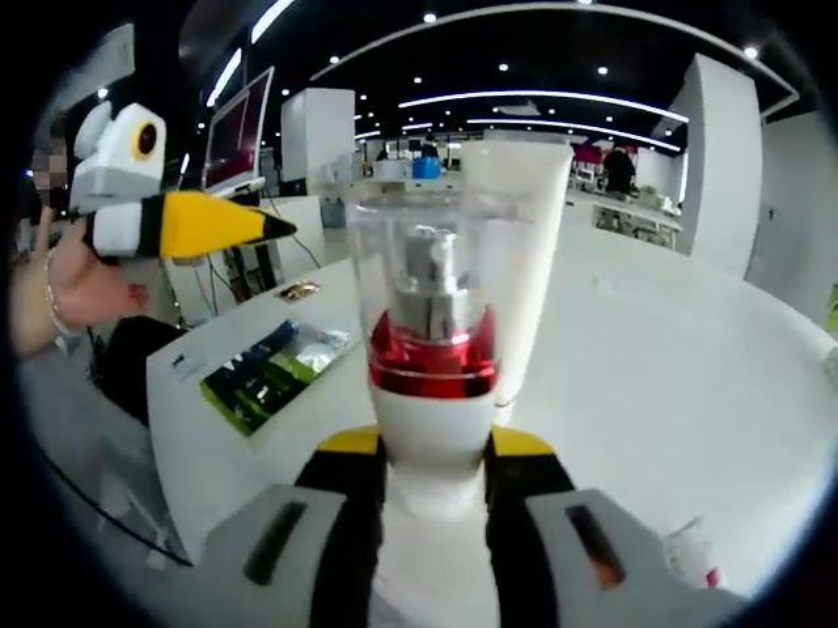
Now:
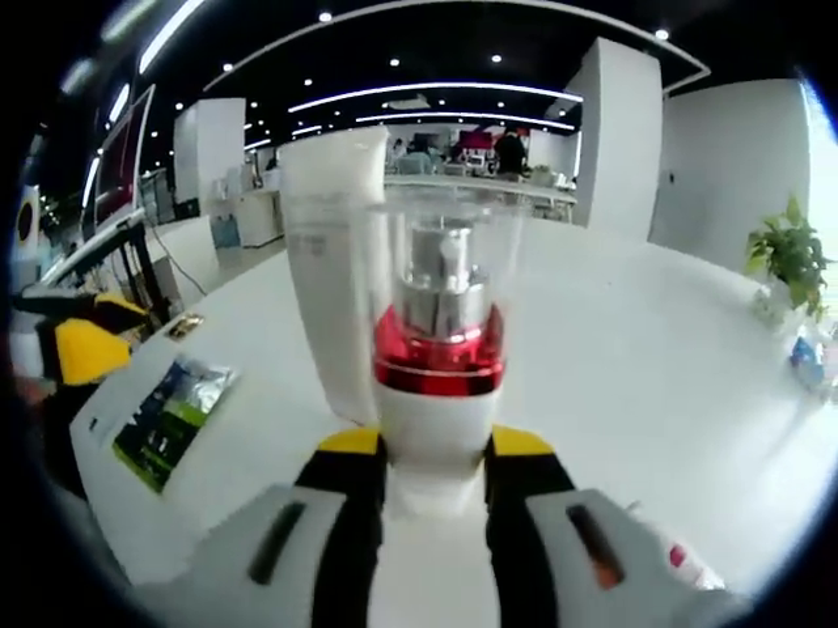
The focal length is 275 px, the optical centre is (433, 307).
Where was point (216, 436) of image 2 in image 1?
[320, 396]
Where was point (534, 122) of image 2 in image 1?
[642, 140]
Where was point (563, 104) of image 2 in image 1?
[669, 123]
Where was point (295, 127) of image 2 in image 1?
[405, 122]
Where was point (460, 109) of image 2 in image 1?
[569, 119]
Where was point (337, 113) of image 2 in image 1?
[447, 112]
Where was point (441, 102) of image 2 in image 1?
[551, 111]
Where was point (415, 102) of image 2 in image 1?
[526, 109]
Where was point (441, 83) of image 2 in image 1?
[549, 91]
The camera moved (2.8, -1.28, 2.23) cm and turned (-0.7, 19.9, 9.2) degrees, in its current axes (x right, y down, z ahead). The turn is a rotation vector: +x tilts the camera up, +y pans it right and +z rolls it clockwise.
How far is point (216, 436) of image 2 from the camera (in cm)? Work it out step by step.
In image 1: (320, 396)
Lens distortion: too large to triangulate
Depth: about 15.3 cm
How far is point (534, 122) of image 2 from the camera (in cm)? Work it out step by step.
In image 1: (642, 140)
Lens distortion: too large to triangulate
Depth: about 430.1 cm
